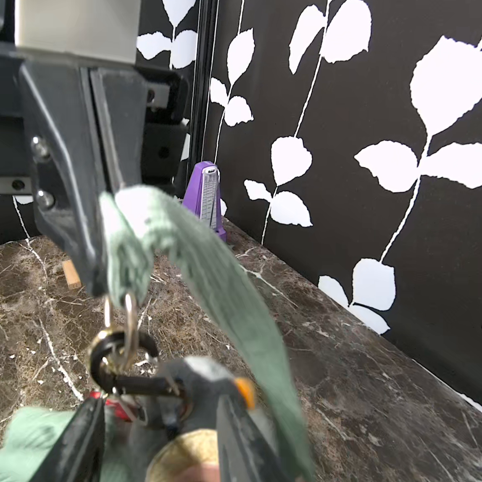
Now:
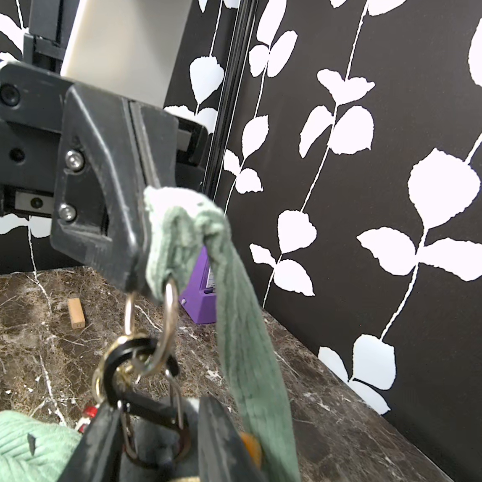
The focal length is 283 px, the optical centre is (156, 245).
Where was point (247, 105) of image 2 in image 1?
[229, 20]
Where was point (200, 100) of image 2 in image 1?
[175, 22]
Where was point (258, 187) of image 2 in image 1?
[248, 116]
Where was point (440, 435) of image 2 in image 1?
[439, 346]
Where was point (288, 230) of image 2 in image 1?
[282, 159]
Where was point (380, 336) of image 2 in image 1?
[380, 258]
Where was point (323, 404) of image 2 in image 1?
[322, 331]
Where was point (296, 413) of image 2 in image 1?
[294, 344]
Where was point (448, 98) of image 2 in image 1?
out of view
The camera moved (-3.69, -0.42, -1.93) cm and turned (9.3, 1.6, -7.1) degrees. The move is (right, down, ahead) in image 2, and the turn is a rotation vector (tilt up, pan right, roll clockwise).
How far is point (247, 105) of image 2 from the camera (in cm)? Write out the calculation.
Same point in image 1: (229, 20)
Lens distortion: small, but non-square pixels can throw off triangulation
Depth by eye ≈ 71.0 cm
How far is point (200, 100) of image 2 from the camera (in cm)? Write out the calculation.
Same point in image 1: (175, 22)
Lens distortion: small, but non-square pixels can throw off triangulation
Depth by eye ≈ 73.2 cm
